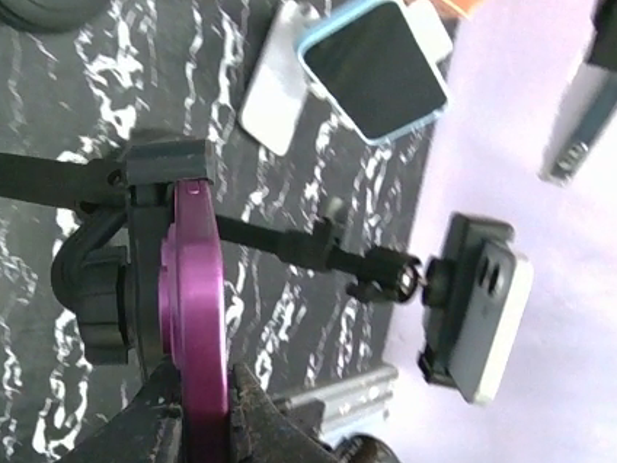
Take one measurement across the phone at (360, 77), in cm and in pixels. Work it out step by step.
True size ≈ 7.2 cm
Edge pixels: (326, 97), (419, 45)
Apparent size = sqrt((419 - 326)^2 + (97 - 45)^2) = 107 px
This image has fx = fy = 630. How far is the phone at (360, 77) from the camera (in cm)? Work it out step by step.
Distance from the camera = focal length * true size / apparent size = 630 * 7.2 / 107 = 42.4 cm
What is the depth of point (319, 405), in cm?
72.0
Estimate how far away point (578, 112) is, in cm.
20.3
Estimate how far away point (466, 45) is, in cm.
76.9
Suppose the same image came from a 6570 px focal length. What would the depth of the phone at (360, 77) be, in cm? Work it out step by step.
Distance from the camera = focal length * true size / apparent size = 6570 * 7.2 / 107 = 442.1 cm
